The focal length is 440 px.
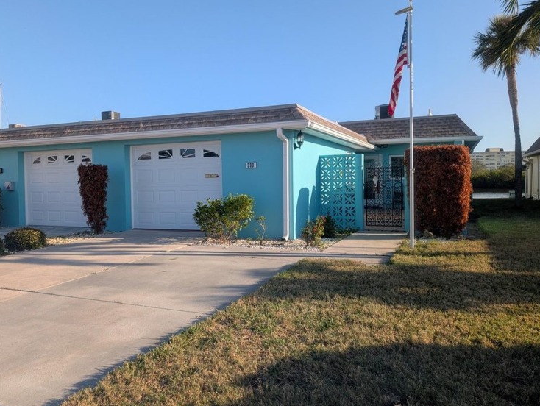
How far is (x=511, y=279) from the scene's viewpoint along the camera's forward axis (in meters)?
6.49

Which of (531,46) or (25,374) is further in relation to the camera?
(531,46)

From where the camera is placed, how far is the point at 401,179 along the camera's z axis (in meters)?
14.6

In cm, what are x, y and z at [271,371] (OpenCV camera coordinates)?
(1, 138, 365)

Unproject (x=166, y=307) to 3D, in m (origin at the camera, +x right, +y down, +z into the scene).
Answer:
(-1.26, 1.27, 5.38)

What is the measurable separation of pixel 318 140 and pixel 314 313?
7911 mm

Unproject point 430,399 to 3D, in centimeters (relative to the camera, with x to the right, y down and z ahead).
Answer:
(114, 140, 321)

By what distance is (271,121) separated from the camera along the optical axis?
1004 centimetres

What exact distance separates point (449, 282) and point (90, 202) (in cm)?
903

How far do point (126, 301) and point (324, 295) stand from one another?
252 cm

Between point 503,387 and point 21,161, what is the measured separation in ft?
47.0

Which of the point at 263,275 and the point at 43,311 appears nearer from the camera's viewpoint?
the point at 43,311

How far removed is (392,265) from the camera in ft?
24.5

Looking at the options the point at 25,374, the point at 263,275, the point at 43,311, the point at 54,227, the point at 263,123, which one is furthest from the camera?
the point at 54,227

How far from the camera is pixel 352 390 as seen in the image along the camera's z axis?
3.31m

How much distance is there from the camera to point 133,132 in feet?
37.4

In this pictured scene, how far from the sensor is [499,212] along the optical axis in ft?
58.0

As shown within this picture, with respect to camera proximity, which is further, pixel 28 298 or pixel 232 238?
pixel 232 238

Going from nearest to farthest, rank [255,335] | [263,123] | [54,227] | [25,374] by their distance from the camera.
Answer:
[25,374], [255,335], [263,123], [54,227]

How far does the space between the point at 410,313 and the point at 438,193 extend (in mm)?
6308

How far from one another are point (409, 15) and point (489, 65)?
11515 mm

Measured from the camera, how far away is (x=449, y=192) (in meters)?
10.5

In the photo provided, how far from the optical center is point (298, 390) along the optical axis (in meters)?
3.32
